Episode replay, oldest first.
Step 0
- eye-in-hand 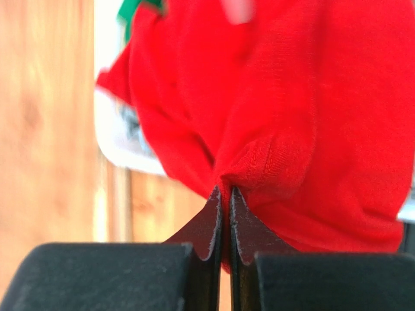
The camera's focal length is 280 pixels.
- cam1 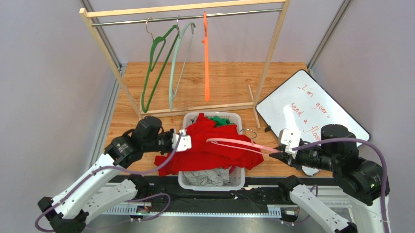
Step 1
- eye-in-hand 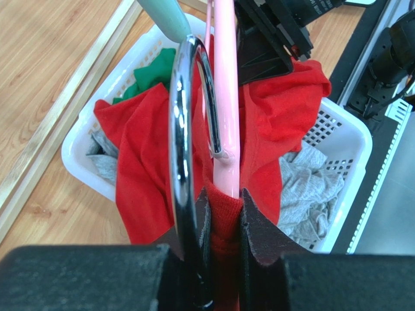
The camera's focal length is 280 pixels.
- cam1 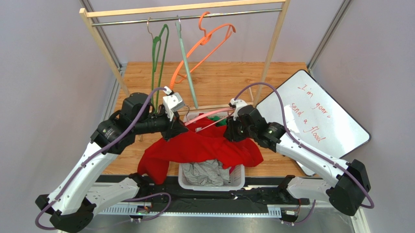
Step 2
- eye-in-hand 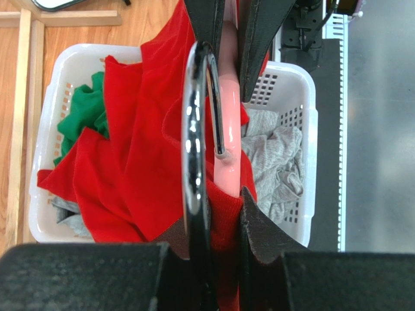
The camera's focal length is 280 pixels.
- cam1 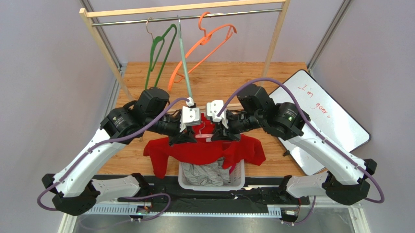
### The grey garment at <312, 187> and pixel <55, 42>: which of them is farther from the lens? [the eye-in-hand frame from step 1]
Of the grey garment at <312, 187> and pixel <55, 42>, the one sitting further away is pixel <55, 42>.

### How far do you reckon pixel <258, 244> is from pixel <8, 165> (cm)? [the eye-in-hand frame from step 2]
From pixel <258, 244> to pixel <8, 165> it is 51.5 centimeters.

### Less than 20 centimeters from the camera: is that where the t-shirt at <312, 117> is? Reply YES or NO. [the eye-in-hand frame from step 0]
YES.

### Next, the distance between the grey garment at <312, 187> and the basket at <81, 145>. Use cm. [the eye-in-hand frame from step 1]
In the real scene, the grey garment at <312, 187> and the basket at <81, 145> are separated by 29.0 centimeters, point to point.

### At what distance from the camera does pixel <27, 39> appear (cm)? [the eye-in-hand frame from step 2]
The estimated depth of pixel <27, 39> from the camera is 45.5 centimeters.

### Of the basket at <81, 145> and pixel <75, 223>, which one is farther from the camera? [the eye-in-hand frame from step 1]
Of pixel <75, 223> and the basket at <81, 145>, the one farther from the camera is pixel <75, 223>.

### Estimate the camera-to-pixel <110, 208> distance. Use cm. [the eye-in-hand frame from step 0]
From where the picture was taken, pixel <110, 208> is about 39.5 centimeters away.

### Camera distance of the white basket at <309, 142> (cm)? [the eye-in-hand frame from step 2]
The white basket at <309, 142> has a depth from the camera of 35.6 centimeters.

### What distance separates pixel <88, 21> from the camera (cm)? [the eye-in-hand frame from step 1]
The range from the camera to pixel <88, 21> is 49.7 centimeters.

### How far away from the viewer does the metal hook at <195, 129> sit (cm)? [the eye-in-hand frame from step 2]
Along the camera's viewing axis, the metal hook at <195, 129> is 6.9 centimeters out.

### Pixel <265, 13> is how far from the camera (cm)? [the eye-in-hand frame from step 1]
The distance between the lens and pixel <265, 13> is 23.2 centimeters.

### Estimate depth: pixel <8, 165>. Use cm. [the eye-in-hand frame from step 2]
Seen from the camera, pixel <8, 165> lies at a depth of 47.0 centimeters.

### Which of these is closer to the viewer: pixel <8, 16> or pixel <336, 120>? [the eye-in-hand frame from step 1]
Comparing pixel <8, 16> and pixel <336, 120>, the smaller distance from the camera belongs to pixel <336, 120>.

